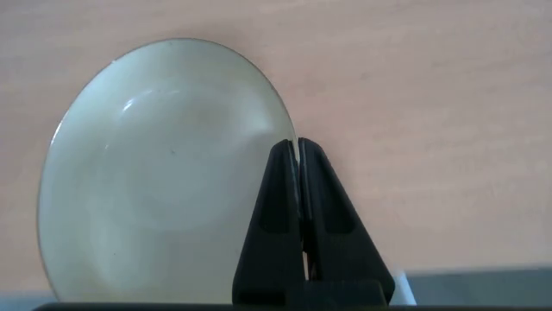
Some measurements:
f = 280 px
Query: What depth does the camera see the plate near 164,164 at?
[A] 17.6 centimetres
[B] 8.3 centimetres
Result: [A] 17.6 centimetres
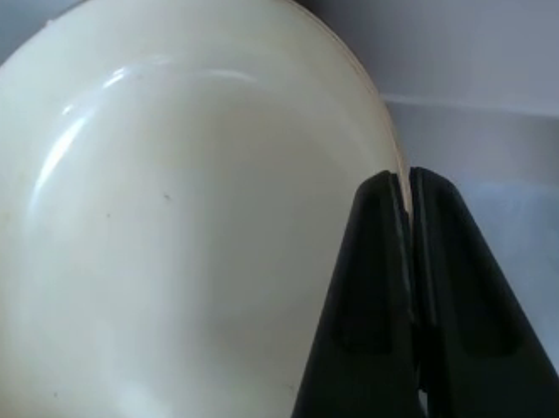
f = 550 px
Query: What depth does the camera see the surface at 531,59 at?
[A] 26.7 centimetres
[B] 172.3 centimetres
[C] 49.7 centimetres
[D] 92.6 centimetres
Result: [C] 49.7 centimetres
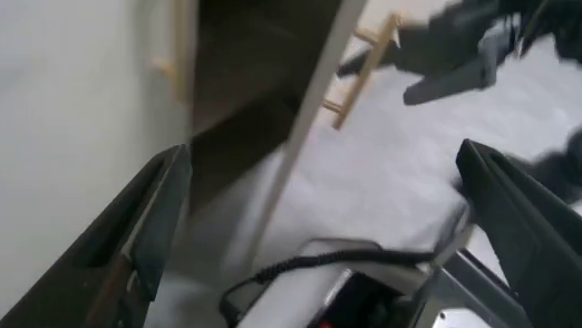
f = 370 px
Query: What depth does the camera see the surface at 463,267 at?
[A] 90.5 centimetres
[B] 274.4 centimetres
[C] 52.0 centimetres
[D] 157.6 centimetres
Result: [C] 52.0 centimetres
